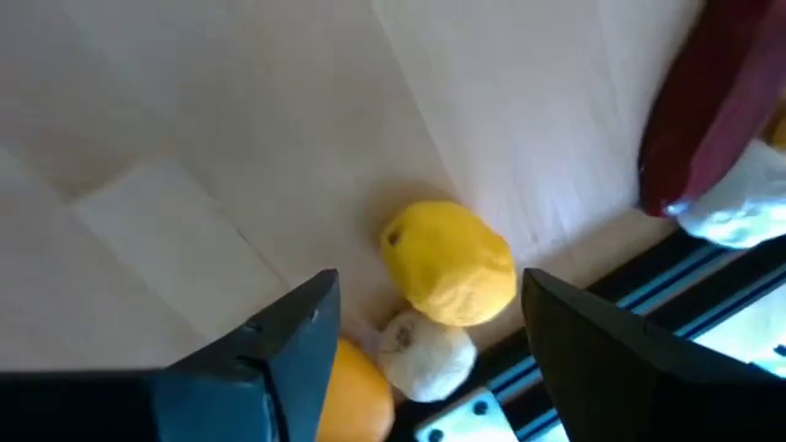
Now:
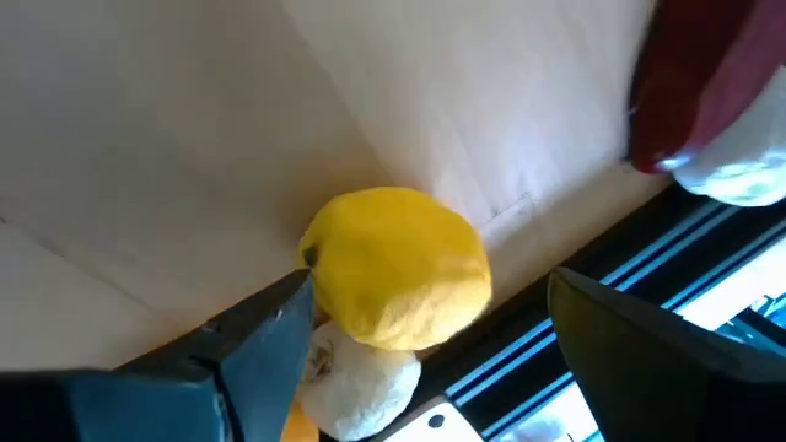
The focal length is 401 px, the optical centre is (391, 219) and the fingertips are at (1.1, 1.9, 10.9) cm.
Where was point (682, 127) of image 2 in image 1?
[680, 180]
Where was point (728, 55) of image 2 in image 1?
[710, 132]
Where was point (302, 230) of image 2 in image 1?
[387, 223]
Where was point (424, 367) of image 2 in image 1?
[478, 354]
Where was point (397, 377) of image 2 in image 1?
[461, 349]
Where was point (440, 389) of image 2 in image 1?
[485, 380]
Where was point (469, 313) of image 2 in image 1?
[500, 301]
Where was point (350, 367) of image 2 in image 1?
[426, 341]
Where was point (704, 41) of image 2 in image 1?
[692, 121]
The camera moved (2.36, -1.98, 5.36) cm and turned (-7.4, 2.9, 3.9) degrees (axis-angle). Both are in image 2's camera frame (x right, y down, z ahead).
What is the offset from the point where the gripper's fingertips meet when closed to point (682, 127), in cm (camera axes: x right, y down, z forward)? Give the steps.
Match in image 1: (680, 180)
Lens distortion: small
With the camera's turn undone = (680, 180) rotated by (7.4, -2.9, -3.9) degrees = (652, 110)
Disparity in x = 652 − 682 = -30 px
Pixels from centre = 652 − 391 = 261 px
Depth = (focal length × move right − pixels from centre × move ahead) ÷ disparity = (401 × 2.36 − 261 × 5.36) ÷ (-30) = (946.36 − 1398.96) ÷ (-30) = -452.6 ÷ (-30) = 15.1 cm
Right of the camera = (x − centre x) × depth ÷ focal length = (682 − 391) × 15.1 ÷ 401 = 11.0 cm
Down from the camera = (y − centre y) × depth ÷ focal length = (127 − 219) × 15.1 ÷ 401 = -3.5 cm
Offset = (right, down, depth) − fingertips = (11.0, -3.5, 15.1) − (1.1, 1.9, 10.9) = (9.9, -5.4, 4.2) cm
Would the fingertips close on that exact spot? no
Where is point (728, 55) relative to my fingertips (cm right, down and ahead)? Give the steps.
Match in image 1: (710, 132)
Lens distortion: small
With the camera's turn undone = (710, 132) rotated by (7.4, -2.9, -3.9) degrees = (682, 59)
Disparity in x = 682 − 728 = -46 px
Pixels from centre = 682 − 391 = 291 px
Depth = (focal length × move right − pixels from centre × move ahead) ÷ disparity = (401 × 2.36 − 291 × 5.36) ÷ (-46) = (946.36 − 1559.76) ÷ (-46) = -613.4 ÷ (-46) = 13.3 cm
Right of the camera = (x − centre x) × depth ÷ focal length = (728 − 391) × 13.3 ÷ 401 = 11.2 cm
Down from the camera = (y − centre y) × depth ÷ focal length = (55 − 219) × 13.3 ÷ 401 = -5.4 cm
Offset = (right, down, depth) − fingertips = (11.2, -5.4, 13.3) − (1.1, 1.9, 10.9) = (10.1, -7.3, 2.4) cm
Would the fingertips close on that exact spot? no
